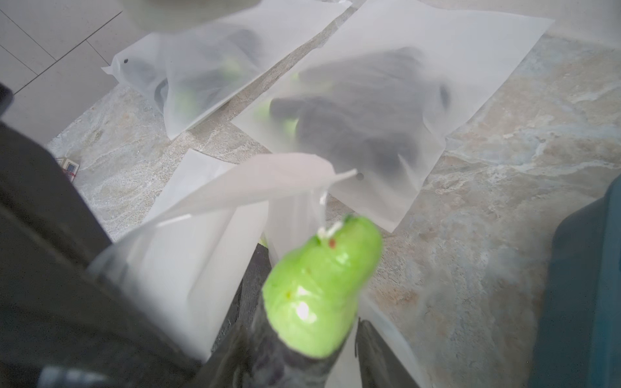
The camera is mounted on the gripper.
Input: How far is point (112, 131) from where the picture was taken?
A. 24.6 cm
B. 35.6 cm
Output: B.
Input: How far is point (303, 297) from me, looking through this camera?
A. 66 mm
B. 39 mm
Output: A.
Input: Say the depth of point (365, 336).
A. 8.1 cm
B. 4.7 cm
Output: A.
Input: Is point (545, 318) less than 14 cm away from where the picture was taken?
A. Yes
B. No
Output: B.
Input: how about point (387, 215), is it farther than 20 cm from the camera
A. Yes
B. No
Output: A.
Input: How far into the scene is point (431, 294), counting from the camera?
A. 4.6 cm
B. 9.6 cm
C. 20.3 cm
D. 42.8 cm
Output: C.
